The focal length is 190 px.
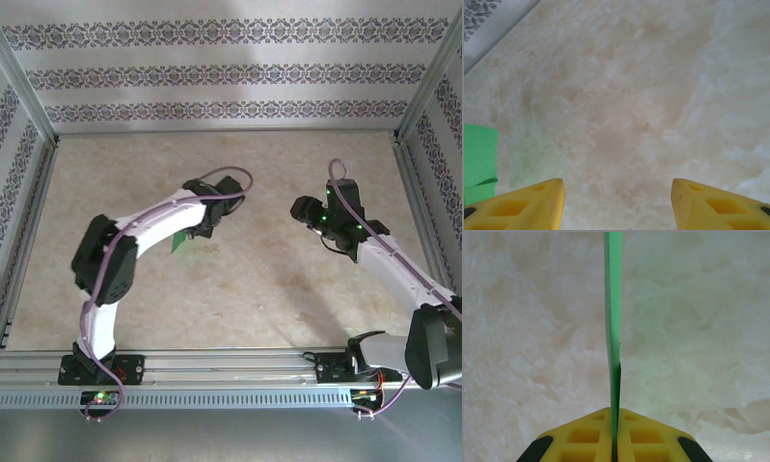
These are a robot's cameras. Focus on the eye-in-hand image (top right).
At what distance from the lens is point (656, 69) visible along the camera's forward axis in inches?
9.42

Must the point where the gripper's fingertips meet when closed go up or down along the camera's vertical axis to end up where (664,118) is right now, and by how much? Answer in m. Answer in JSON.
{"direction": "up", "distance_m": 0.033}

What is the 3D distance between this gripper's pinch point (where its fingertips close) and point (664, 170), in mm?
136

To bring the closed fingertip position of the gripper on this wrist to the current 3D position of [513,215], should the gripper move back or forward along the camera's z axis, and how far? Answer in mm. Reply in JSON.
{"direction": "back", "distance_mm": 22}

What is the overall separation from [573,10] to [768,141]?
0.358 m

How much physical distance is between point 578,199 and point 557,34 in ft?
0.979

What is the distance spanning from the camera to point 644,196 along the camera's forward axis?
225 mm

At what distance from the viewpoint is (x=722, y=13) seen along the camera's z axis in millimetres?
206

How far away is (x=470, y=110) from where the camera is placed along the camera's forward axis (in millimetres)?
534

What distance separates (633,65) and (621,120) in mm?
78

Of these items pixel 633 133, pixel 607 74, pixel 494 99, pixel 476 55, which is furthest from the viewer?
pixel 476 55

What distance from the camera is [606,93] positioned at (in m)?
0.277

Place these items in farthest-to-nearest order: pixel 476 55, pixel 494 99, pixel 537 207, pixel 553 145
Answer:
pixel 476 55 → pixel 494 99 → pixel 553 145 → pixel 537 207

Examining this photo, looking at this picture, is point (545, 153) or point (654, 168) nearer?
point (654, 168)

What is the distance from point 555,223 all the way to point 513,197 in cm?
2.3

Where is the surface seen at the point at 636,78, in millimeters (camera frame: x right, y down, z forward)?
(26, -52, 254)

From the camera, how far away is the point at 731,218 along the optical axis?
0.188ft

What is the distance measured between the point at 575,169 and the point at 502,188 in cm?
21.1

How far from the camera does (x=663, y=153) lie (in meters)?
0.220

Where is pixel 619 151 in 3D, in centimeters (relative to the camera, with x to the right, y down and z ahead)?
(0.3, 4.6, 25.2)

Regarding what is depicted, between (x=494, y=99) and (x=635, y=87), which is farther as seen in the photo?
(x=494, y=99)

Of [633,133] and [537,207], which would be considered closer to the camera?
[537,207]

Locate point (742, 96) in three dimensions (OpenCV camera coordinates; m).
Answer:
(0.125, -0.020, 0.185)

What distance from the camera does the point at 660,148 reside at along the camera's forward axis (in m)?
0.222

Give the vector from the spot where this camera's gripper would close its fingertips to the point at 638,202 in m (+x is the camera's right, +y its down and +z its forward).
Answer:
(0.026, 0.068, 0.133)

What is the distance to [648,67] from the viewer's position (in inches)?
9.70
